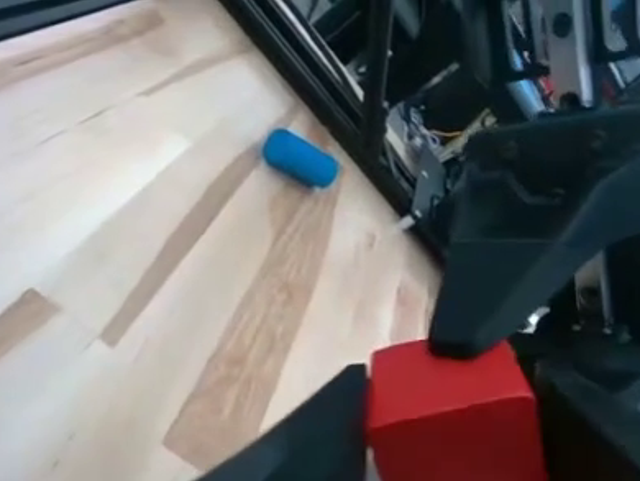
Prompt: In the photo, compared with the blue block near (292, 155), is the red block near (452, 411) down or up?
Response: Down.

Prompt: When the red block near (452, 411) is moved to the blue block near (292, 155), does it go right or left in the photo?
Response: Left.

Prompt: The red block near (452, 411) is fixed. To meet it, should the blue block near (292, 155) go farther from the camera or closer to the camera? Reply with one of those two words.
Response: Closer.

